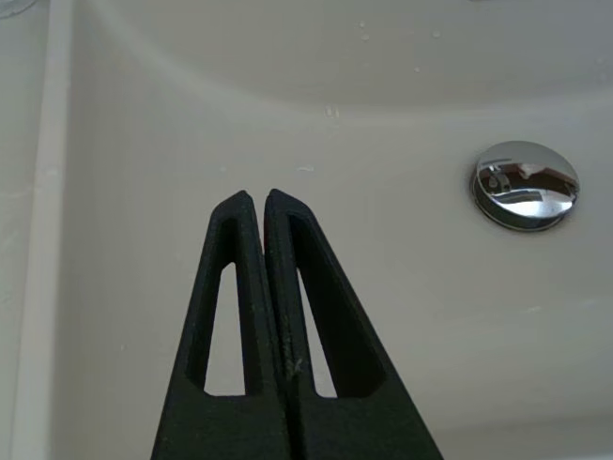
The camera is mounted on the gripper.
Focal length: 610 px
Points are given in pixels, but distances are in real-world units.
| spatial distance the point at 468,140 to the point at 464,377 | 18.6 centimeters |
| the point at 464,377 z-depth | 37.2 centimeters |
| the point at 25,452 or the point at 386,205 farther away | the point at 386,205 |
